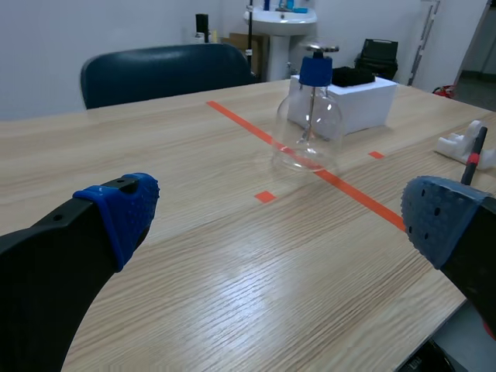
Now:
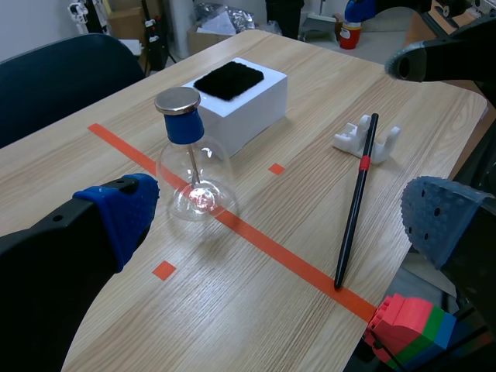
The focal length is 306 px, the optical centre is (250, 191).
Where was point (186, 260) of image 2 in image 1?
[286, 194]
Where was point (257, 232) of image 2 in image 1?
[357, 191]
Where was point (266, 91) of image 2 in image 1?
[377, 89]
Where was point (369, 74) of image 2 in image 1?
[469, 113]
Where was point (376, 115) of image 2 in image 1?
[485, 129]
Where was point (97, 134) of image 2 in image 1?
[212, 107]
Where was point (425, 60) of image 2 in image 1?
out of view
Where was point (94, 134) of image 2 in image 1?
[210, 106]
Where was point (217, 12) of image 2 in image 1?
hidden
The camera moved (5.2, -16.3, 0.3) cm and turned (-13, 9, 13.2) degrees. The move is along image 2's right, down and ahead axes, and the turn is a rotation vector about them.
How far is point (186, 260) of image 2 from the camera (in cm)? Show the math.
Match in image 1: (286, 194)
Lens distortion: small
Corrected for the turn = (286, 194) rotated by (13, -9, -13.2) degrees = (230, 121)
Shift in y = 121 - 260 = -139 px
Pixels from centre = 121 - 191 = -70 px
Depth = (focal length * move down - pixels from centre * move ahead) / shift = (306 * (-16.3) - (-70) * 0.3) / (-139) = (-4987.8 - (-21)) / (-139) = -4966.8 / (-139) = 35.7 cm
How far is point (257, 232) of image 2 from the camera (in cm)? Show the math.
Match in image 1: (357, 191)
Lens distortion: small
Corrected for the turn = (357, 191) rotated by (13, -9, -13.2) degrees = (298, 103)
Shift in y = 103 - 232 = -129 px
Pixels from centre = 103 - 191 = -88 px
Depth = (focal length * move down - pixels from centre * move ahead) / shift = (306 * (-16.3) - (-88) * 0.3) / (-129) = (-4987.8 - (-26.4)) / (-129) = -4961.4 / (-129) = 38.5 cm
